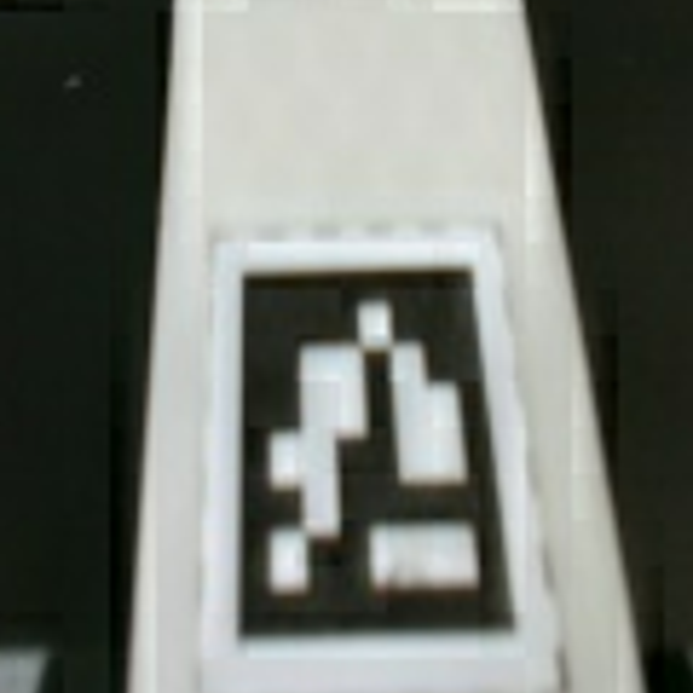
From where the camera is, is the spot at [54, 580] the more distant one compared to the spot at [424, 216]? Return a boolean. true
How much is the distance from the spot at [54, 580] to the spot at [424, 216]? It comes to 5.7cm.
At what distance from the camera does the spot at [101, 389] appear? The depth is 11.2cm.
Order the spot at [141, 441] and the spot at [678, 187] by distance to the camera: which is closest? The spot at [141, 441] is nearer.
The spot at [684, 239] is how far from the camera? It's 12.7cm away.
